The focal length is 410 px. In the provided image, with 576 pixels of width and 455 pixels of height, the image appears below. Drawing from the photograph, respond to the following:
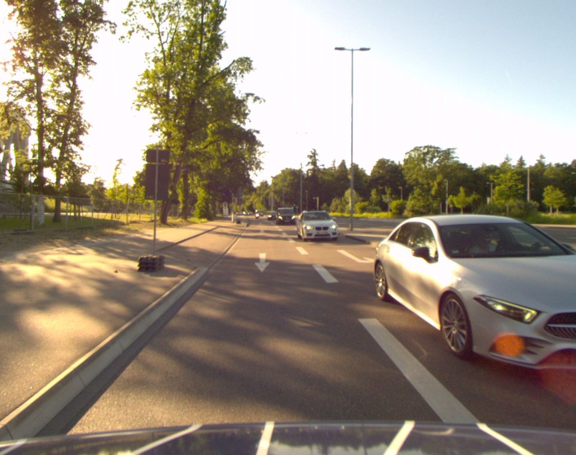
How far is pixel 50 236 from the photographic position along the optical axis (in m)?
19.2

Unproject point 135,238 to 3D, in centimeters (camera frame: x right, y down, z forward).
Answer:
(-781, 55, 2093)

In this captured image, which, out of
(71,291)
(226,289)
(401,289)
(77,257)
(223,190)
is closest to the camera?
(401,289)

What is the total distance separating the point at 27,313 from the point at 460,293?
6.04 m

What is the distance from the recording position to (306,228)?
2140cm

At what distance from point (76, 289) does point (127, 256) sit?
582cm

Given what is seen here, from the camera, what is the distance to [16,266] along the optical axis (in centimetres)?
1067

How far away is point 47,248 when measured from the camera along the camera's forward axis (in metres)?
14.9

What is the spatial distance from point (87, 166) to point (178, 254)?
1781 cm

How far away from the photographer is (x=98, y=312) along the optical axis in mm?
6305

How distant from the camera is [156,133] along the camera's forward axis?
1483 inches

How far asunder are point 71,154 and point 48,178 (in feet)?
16.2

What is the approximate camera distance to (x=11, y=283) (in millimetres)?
8487

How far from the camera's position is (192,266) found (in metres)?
12.7

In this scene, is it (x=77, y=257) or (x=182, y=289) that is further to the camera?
(x=77, y=257)

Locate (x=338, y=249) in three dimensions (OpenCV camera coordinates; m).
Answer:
(2.01, 0.90, 16.78)

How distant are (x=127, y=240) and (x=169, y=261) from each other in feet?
25.2

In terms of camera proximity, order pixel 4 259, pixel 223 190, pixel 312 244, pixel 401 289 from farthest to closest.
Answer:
pixel 223 190, pixel 312 244, pixel 4 259, pixel 401 289

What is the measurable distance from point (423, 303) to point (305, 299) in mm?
3137

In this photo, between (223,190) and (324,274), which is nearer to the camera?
(324,274)

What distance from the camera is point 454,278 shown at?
4.85 m

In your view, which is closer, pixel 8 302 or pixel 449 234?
pixel 449 234

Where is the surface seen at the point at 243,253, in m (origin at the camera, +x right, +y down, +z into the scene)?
(-1.84, 1.04, 16.73)
